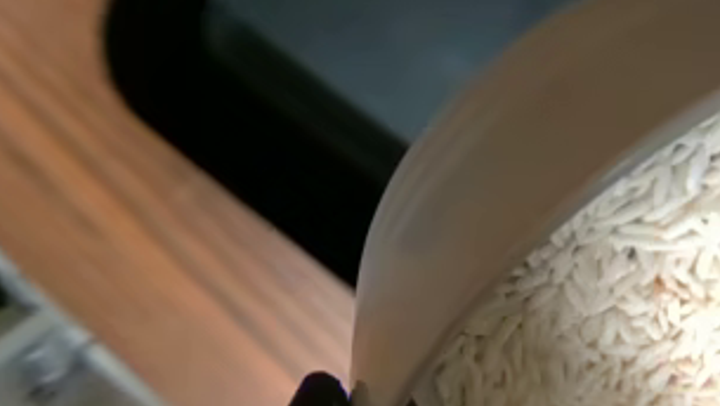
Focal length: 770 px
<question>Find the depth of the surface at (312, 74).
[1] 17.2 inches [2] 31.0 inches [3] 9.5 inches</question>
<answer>3</answer>
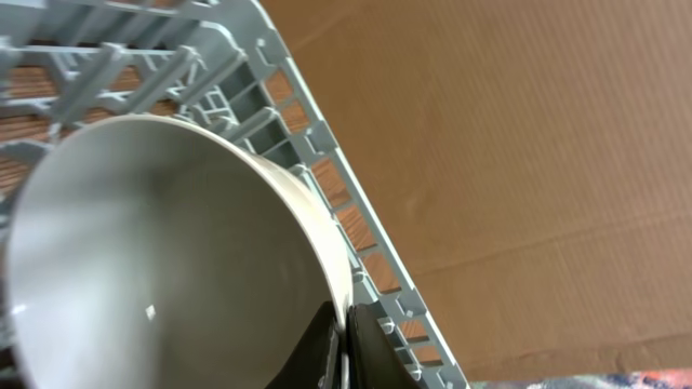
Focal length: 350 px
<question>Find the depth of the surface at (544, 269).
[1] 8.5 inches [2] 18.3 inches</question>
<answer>2</answer>
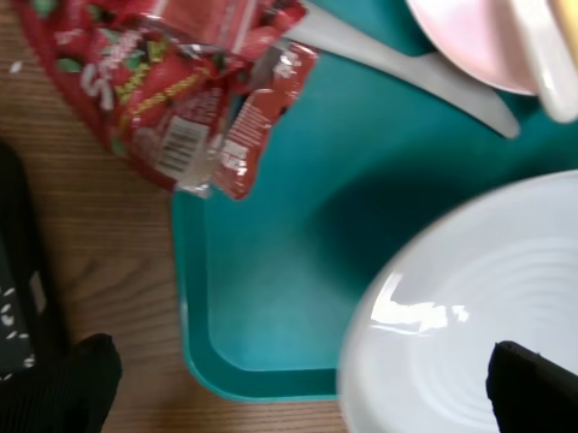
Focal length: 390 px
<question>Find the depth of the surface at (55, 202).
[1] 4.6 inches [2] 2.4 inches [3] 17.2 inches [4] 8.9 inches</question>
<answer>4</answer>
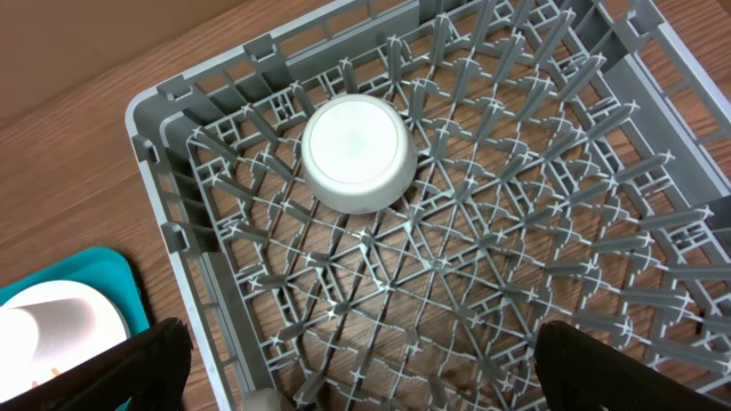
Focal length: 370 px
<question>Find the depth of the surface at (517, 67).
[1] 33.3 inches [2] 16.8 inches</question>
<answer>2</answer>
